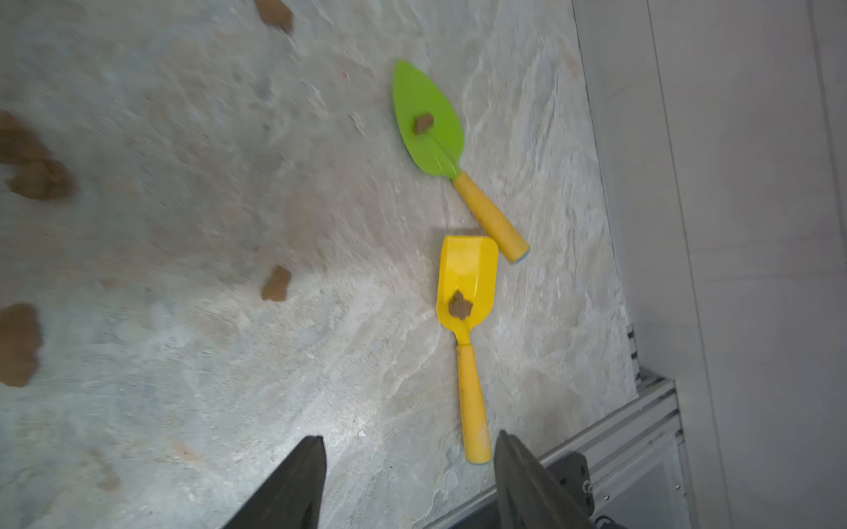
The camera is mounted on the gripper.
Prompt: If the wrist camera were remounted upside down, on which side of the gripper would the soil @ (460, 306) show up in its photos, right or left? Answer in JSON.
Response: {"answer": "left"}

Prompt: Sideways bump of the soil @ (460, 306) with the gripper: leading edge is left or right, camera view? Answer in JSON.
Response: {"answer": "right"}

